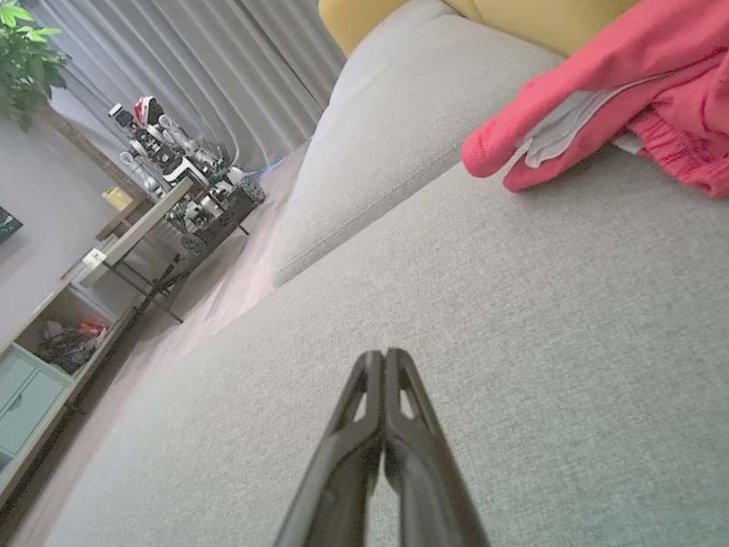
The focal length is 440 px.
Prompt: Of the spot at pixel [556, 384] and the spot at pixel [191, 307], which lies nearer to the camera?
Response: spot at pixel [556, 384]

Prompt: need distance the spot at pixel [48, 28] to the spot at pixel [66, 450]
(Unit: cm) Just the number.
Response: 331

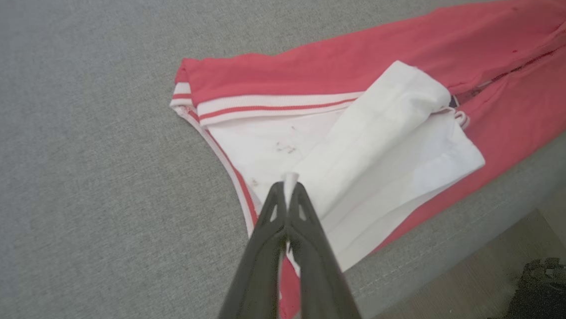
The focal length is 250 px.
Prompt: Of the white sleeve at [367, 152] and the spot at pixel [149, 248], which lies nearer to the camera?
Response: white sleeve at [367, 152]

Prompt: need distance the white sleeve at [367, 152] to the spot at pixel [110, 132]
(Unit: cm) Just the number.
Response: 17

